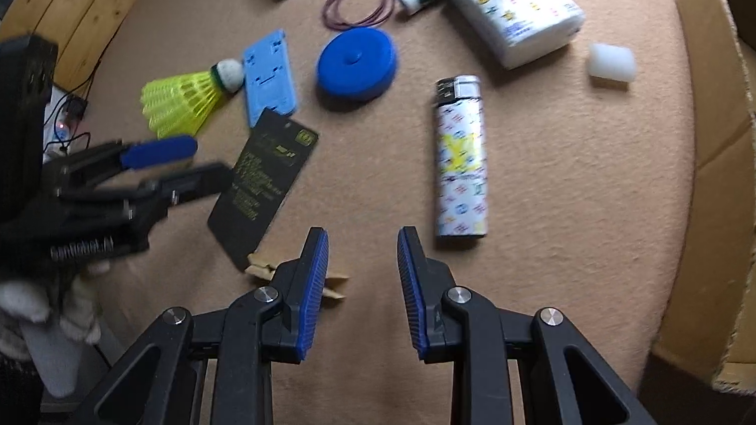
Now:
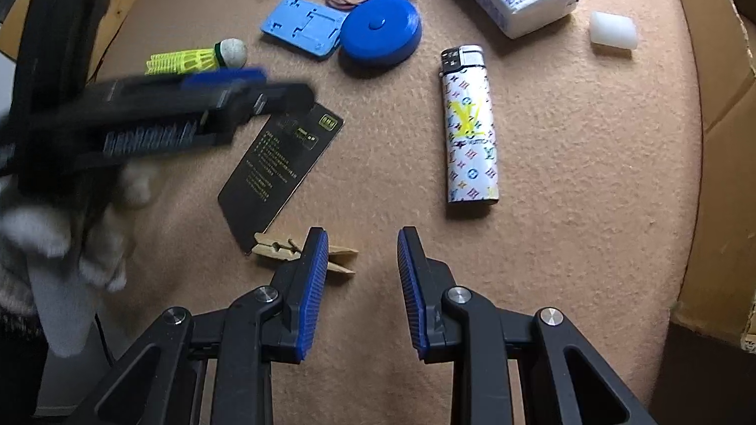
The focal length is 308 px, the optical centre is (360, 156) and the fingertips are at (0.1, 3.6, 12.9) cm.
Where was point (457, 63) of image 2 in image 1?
[452, 94]
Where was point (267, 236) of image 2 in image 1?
[259, 257]
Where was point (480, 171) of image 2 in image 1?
[469, 206]
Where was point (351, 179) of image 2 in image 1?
[343, 207]
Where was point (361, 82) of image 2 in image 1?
[355, 108]
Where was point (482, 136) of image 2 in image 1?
[473, 172]
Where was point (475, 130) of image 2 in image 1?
[466, 166]
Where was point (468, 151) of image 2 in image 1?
[458, 186]
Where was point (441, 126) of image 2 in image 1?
[433, 158]
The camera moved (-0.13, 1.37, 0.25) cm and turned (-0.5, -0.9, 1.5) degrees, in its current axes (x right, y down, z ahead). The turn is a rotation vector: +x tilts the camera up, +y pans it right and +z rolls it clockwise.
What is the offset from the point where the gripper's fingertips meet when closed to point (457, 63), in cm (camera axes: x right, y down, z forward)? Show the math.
Match in image 1: (452, 94)
Lens distortion: too large to triangulate
Depth by eye: about 14.7 cm
Right of the camera: about 4.9 cm
Down from the camera: about -4.8 cm
Offset = (right, down, depth) - fingertips = (4.9, -4.8, 14.7) - (0.1, 3.6, 12.9) = (4.8, -8.4, 1.8) cm
Between the fingers? no
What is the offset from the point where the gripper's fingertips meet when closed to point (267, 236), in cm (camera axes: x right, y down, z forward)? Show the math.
Match in image 1: (259, 257)
Lens distortion: too large to triangulate
Depth by eye: about 16.3 cm
Right of the camera: about -5.2 cm
Down from the camera: about 4.5 cm
Offset = (right, down, depth) - fingertips = (-5.2, 4.5, 16.3) - (0.1, 3.6, 12.9) = (-5.3, 0.9, 3.4) cm
Between the fingers? no
